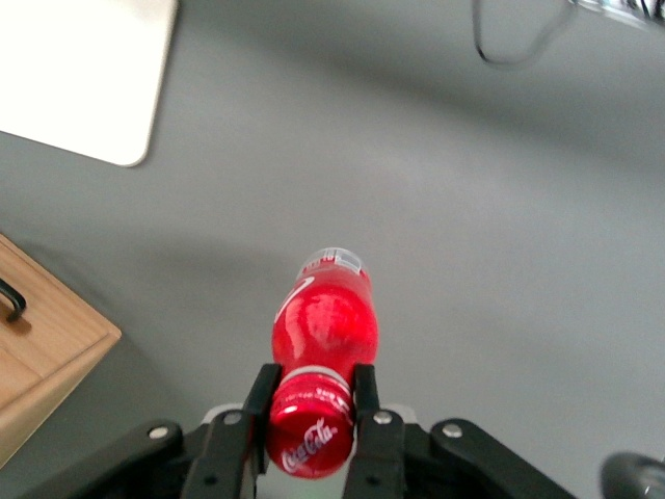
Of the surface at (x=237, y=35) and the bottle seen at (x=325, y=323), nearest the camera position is the bottle seen at (x=325, y=323).
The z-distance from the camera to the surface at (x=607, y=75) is 59.5 cm.
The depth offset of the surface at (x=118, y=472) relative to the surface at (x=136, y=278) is -53.9 cm.
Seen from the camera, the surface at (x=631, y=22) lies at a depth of 58.2 cm.
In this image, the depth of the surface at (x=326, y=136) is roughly 59.7 cm.
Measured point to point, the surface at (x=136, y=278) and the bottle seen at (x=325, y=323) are 56.4 cm apart.
